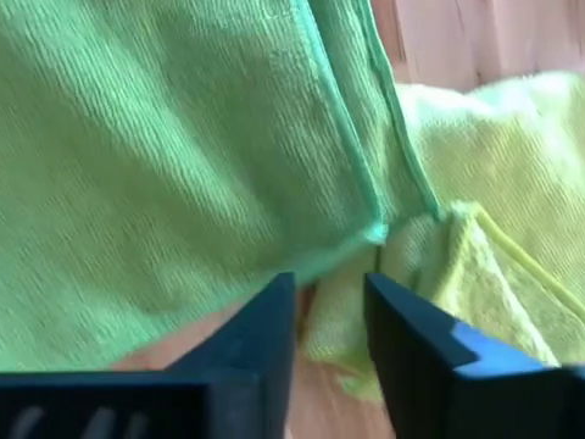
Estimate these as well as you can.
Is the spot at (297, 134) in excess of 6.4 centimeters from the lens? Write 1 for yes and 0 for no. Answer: 1
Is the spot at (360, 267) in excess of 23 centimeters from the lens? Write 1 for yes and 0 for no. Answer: 0
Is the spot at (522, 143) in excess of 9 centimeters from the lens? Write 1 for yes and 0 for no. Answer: 1
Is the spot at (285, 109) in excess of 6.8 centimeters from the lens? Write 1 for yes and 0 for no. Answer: 1
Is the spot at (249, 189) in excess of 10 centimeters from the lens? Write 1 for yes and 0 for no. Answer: 1
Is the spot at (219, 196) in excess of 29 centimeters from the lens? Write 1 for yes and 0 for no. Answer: 0
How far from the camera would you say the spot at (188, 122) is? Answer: About 13.5 centimeters.
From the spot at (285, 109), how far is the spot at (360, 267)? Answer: It comes to 6.9 centimeters.
